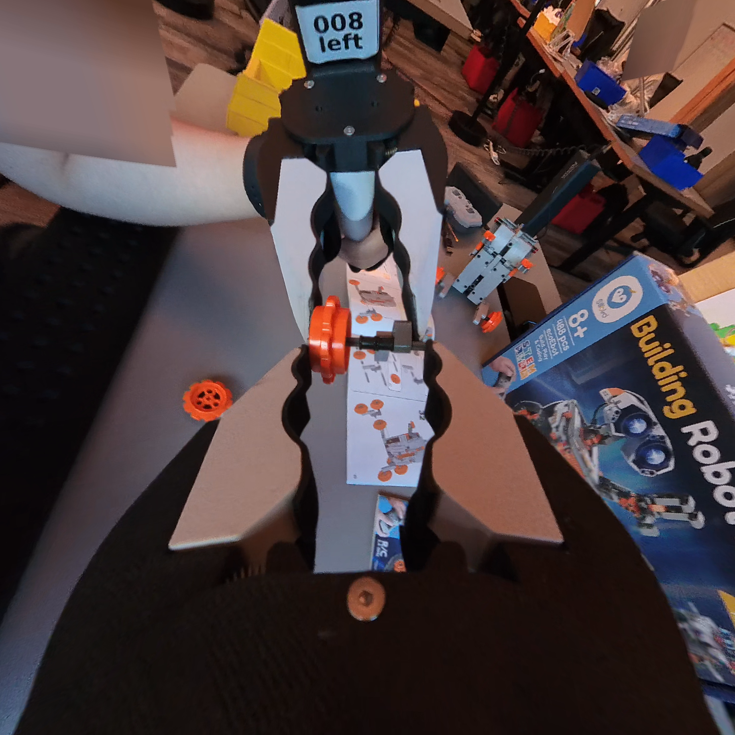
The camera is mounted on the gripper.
Question: Say the depth of the orange wheel at <328, 342>. Measure in cm. Round it.
Answer: roughly 13 cm

Question: Say the depth of the bench at <219, 305>. Measure in cm. Round it.
Answer: roughly 36 cm

Question: Say the depth of the black axle at <375, 343>. Measure in cm. Round it.
Answer: roughly 15 cm

